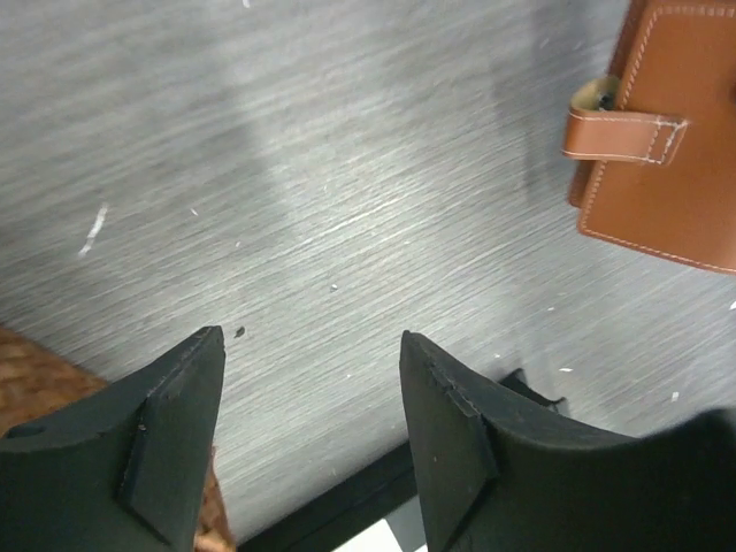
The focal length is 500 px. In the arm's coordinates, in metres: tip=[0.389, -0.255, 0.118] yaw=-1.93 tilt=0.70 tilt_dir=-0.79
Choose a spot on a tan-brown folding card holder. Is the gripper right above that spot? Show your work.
Tan-brown folding card holder: at (689, 173)
Spot straight below the gripper: (245, 270)
Error right in the image ~ 0.179 m
Error up in the image ~ 0.046 m
Image right, in the arm's axes = (cos(yaw), sin(yaw)) = (cos(-1.93), sin(-1.93)) = (-0.352, -0.936)
Image up, in the arm's axes = (-sin(yaw), cos(yaw)) = (0.936, -0.352)
Move = error right * image right + error up * image up = 0.179 * (-0.352, -0.936) + 0.046 * (0.936, -0.352) = (-0.020, -0.184) m
Goal = tip + move = (0.389, -0.255) + (-0.020, -0.184) = (0.369, -0.439) m
Distance to move = sqrt((-0.020)**2 + (-0.184)**2) = 0.185 m
Lined up (within 0.02 m)? 0.185 >= 0.02, so no
